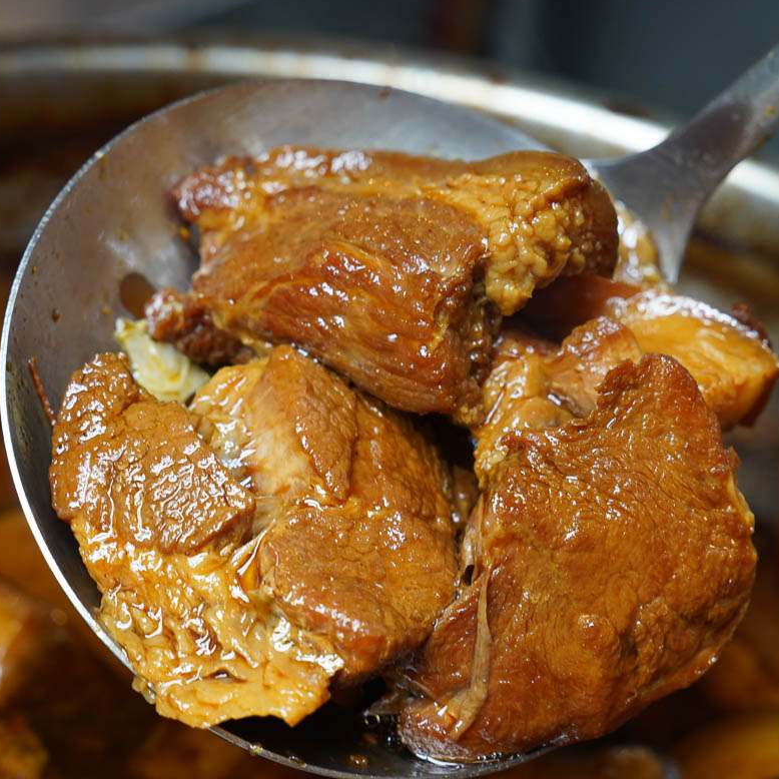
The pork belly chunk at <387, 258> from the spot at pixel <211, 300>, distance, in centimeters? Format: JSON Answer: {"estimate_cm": 3.3}
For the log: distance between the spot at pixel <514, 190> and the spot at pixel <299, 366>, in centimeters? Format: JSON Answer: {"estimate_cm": 4.1}
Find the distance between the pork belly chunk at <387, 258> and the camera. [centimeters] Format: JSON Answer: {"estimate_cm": 22.5}
